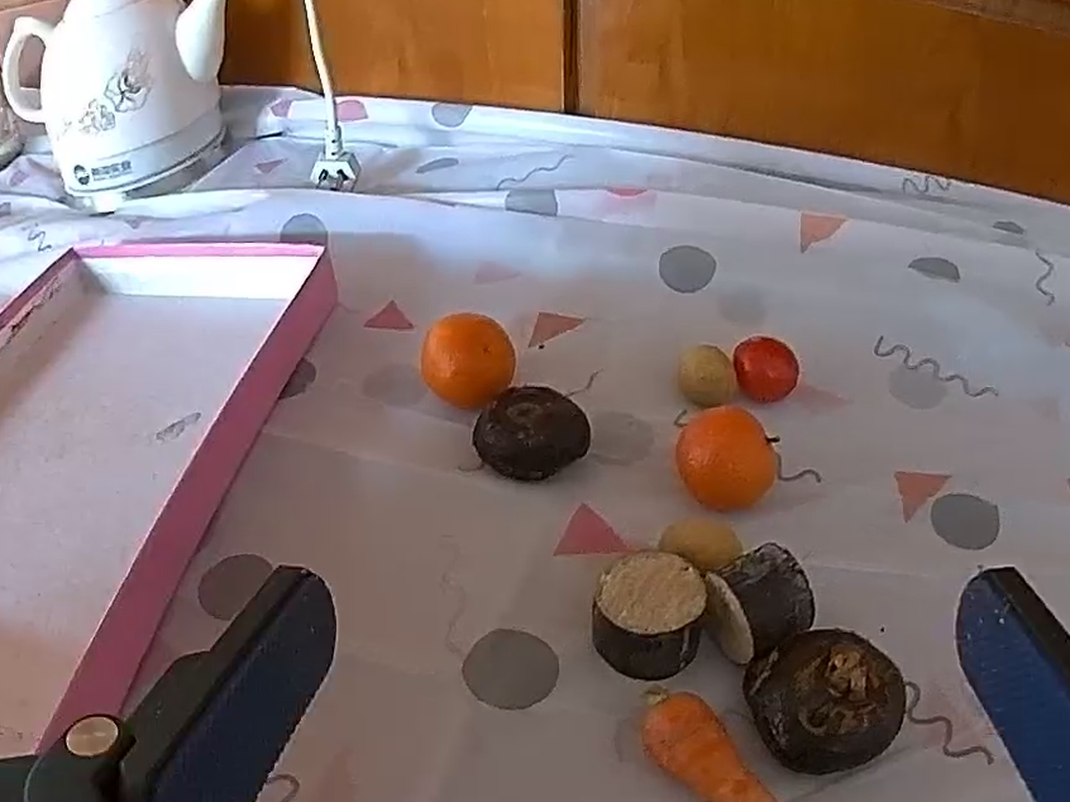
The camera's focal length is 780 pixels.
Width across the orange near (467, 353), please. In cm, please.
4.0cm
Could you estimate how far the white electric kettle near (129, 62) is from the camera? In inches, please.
17.4in
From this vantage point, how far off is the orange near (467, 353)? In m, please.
0.316m
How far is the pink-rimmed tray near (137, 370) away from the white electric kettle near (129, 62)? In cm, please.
26.9cm
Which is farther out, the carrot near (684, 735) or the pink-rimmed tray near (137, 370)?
The pink-rimmed tray
